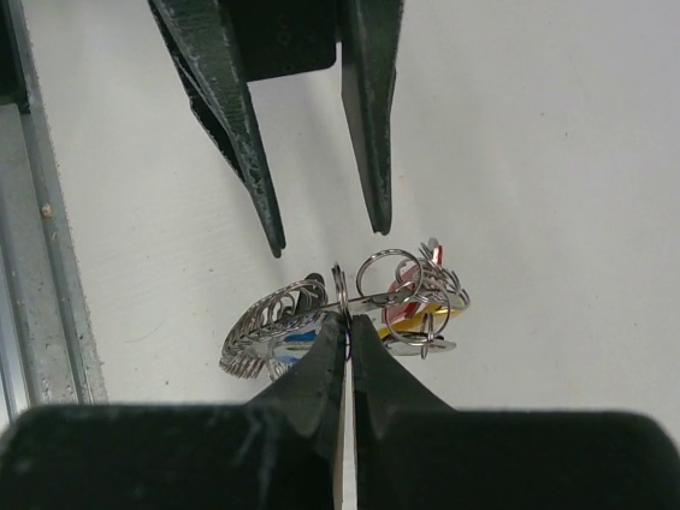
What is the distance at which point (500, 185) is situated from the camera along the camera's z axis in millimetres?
389

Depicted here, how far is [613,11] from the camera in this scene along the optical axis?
1.463ft

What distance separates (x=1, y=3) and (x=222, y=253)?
26.4 centimetres

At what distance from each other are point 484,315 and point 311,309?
23.8 cm

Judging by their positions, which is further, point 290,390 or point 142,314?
point 142,314

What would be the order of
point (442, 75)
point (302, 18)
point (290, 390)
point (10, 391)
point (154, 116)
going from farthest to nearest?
1. point (442, 75)
2. point (154, 116)
3. point (10, 391)
4. point (302, 18)
5. point (290, 390)

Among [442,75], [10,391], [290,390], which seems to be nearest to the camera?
[290,390]

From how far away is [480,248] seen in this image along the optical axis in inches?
14.71

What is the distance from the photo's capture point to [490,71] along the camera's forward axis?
1.362 feet

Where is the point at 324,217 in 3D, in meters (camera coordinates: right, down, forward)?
(-0.012, -0.029, 0.367)

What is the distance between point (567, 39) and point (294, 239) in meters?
0.32

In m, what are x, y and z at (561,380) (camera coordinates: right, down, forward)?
(0.172, 0.097, 0.354)

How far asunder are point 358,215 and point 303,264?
0.189 ft

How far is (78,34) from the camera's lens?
38.6 centimetres

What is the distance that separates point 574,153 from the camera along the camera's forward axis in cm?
40.4

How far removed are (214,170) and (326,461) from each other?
0.35m

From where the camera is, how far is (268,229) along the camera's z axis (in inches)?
5.94

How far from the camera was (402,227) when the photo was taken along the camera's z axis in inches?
14.63

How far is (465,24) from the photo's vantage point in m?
0.42

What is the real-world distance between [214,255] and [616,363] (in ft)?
1.07

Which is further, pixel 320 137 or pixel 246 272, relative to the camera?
pixel 320 137

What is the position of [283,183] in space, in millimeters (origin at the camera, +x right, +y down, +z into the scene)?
(-44, -56, 371)

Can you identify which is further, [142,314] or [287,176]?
[287,176]
